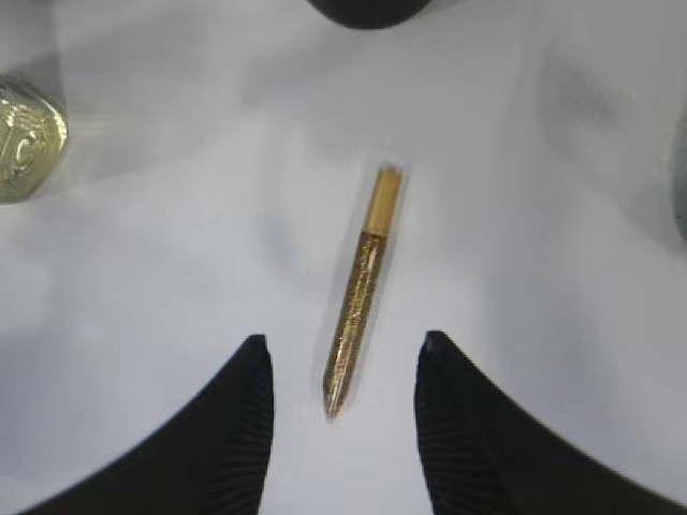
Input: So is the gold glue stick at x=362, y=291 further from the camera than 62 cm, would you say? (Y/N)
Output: N
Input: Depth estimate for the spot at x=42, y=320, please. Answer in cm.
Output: 28.9
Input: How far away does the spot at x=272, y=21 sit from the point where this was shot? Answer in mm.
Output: 270
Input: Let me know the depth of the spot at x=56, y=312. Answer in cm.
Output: 28.8
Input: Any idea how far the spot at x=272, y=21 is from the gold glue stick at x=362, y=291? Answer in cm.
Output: 14.4
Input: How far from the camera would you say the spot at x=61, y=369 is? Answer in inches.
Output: 11.4
